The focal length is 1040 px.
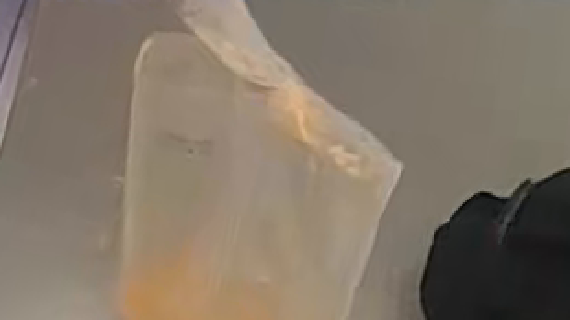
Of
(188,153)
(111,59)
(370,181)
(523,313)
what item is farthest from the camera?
(111,59)

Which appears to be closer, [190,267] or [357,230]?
[357,230]

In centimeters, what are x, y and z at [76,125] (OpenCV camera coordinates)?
(-21.0, -3.4, 107.9)

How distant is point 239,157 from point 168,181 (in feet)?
0.191

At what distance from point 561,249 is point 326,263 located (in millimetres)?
245

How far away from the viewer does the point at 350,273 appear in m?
0.535

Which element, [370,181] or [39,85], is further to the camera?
[39,85]

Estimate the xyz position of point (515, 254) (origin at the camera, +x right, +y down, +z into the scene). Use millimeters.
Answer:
(161, 66, 713)

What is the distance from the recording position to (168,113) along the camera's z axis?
0.567m

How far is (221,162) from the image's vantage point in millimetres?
561

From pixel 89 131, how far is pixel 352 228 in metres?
0.608

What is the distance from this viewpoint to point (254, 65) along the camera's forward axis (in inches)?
20.75

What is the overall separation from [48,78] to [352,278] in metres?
0.602

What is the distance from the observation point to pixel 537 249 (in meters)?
0.716

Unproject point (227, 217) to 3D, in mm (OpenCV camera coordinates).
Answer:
(-31, 32, 577)

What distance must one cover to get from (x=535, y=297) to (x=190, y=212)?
25.1 cm

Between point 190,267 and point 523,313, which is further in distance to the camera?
point 523,313

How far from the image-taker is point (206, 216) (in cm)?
58.5

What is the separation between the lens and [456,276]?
703 mm

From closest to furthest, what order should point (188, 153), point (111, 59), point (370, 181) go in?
1. point (370, 181)
2. point (188, 153)
3. point (111, 59)

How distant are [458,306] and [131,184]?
0.233 metres

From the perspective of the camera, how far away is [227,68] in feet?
1.742

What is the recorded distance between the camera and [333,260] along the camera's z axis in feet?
1.764
